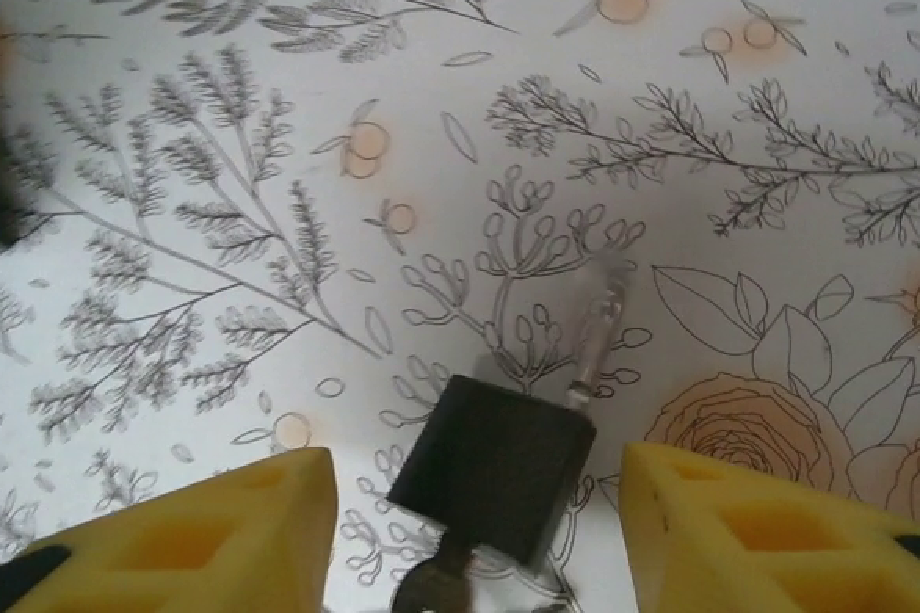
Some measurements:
[request] The grey key seen at (433, 587) within 1 inch of the fingers' ends?
[reply] Nope
[request] How far is the padlock seen at (494, 467) beyond where the jaws currently end, along the gripper axis? Measure in inches.
[reply] 0.4 inches
[request] gripper axis vs the padlock seen at (494, 467): inside 0.9 inches?
[reply] Yep
